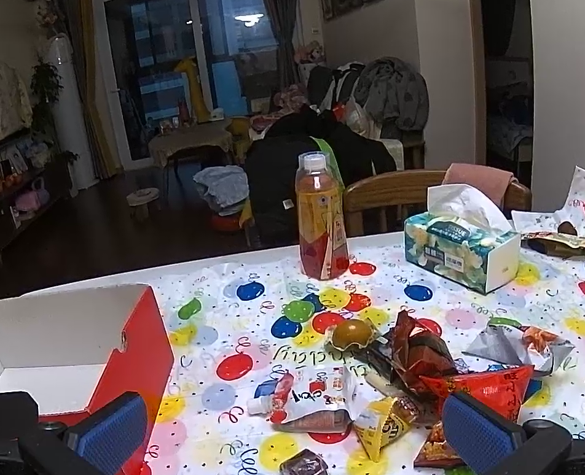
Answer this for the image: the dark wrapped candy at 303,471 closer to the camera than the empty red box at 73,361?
Yep.
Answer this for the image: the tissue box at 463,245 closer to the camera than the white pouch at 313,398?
Nope.
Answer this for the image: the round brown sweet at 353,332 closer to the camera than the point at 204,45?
Yep.
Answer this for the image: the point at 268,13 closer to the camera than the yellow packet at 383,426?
Nope.
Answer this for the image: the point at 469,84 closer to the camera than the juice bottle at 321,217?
Nope.
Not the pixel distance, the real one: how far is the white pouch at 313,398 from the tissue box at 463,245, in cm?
30.9cm.
